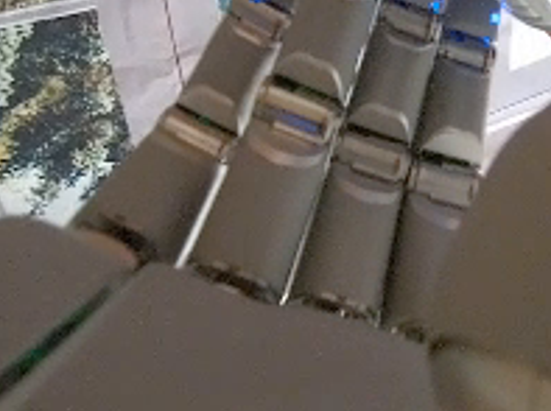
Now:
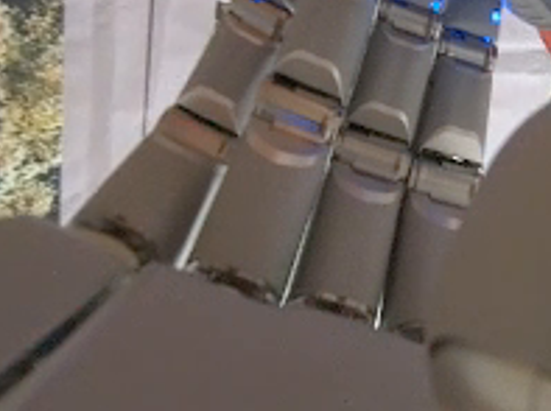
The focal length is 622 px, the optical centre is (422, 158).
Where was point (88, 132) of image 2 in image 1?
out of view
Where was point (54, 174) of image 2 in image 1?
out of view
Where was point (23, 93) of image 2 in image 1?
out of view
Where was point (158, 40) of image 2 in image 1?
out of view
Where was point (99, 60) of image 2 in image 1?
out of view
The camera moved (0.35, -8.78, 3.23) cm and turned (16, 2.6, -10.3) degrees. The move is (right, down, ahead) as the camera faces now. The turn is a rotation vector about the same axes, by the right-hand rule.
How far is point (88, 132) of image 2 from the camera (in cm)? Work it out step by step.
Same point in image 1: out of view, so can't triangulate
Depth ≈ 46.6 cm
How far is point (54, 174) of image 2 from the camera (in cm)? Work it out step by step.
Same point in image 1: out of view, so can't triangulate
Depth ≈ 46.6 cm
